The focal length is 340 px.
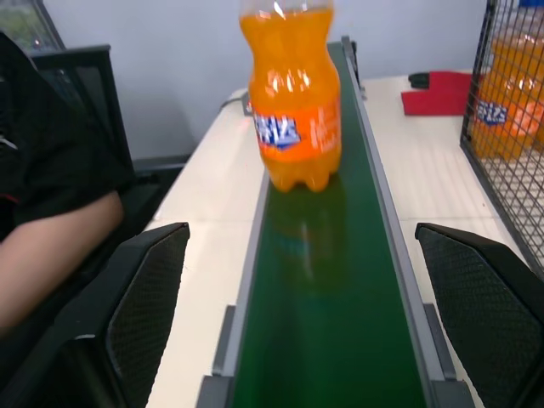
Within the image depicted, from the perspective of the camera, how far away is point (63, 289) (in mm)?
412

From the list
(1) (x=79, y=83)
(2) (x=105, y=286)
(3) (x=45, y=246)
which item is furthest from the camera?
(1) (x=79, y=83)

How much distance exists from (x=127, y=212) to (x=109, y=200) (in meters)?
0.065

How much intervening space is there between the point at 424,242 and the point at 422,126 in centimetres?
39.4

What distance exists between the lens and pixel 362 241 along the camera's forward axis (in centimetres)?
19.3

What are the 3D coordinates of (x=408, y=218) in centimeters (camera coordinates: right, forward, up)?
(12.6, 31.2, -1.2)

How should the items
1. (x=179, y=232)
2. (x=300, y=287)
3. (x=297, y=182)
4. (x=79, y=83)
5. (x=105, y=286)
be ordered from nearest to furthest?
(x=105, y=286), (x=179, y=232), (x=300, y=287), (x=297, y=182), (x=79, y=83)

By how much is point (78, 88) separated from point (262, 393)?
0.725 m

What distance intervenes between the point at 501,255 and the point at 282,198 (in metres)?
0.172

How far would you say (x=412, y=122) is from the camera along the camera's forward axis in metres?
0.453

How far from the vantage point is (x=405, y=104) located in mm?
491

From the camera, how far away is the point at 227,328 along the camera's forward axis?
0.165m

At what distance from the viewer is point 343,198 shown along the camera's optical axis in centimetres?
22.6

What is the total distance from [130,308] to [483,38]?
38.9 cm

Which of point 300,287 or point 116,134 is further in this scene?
point 116,134

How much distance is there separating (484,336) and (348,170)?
191mm

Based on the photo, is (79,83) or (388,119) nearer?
(388,119)

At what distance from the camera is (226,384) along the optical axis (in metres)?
0.136

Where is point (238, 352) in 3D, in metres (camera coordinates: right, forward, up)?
(-0.015, 0.149, -0.066)

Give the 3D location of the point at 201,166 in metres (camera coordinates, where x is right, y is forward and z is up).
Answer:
(-0.102, 0.484, 0.055)

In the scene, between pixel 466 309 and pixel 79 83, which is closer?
pixel 466 309

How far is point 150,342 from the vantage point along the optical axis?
69mm

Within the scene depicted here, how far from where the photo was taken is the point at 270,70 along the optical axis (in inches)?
8.21
